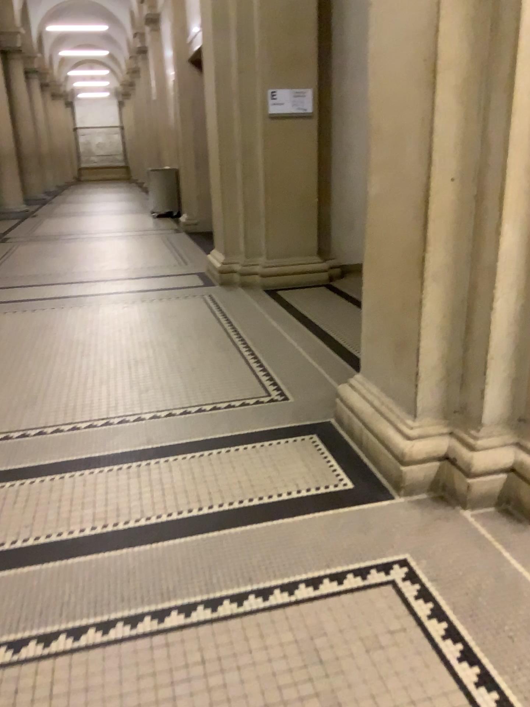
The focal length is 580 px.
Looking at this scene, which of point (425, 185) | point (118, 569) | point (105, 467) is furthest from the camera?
point (105, 467)

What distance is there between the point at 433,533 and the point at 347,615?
512mm

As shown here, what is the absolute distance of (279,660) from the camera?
157 cm

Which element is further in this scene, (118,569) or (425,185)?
(425,185)

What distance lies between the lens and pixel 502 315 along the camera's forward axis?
6.58 feet

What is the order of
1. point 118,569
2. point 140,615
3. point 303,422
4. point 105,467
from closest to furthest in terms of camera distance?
point 140,615, point 118,569, point 105,467, point 303,422

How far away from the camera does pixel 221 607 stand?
176 centimetres

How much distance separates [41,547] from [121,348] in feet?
7.26

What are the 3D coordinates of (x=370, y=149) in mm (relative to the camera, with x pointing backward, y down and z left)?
(-2221, -749, -404)

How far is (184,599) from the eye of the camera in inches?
70.6

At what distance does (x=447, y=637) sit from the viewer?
1622 millimetres

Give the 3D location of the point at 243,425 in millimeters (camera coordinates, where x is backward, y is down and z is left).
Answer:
(-2941, 401, 106)

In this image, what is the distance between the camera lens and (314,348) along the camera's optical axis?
3.97 meters

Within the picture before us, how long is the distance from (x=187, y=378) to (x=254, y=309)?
1501 mm

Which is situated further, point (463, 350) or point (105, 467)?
point (105, 467)

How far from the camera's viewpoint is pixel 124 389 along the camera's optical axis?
3436mm

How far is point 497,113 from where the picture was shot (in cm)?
187

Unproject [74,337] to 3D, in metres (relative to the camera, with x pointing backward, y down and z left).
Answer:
(-4.42, -0.07, 1.44)

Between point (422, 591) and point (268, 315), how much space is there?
10.4 feet

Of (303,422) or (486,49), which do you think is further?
(303,422)

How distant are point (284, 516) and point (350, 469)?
0.44m

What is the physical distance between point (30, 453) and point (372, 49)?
7.39 feet

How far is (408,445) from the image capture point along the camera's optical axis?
7.36 ft
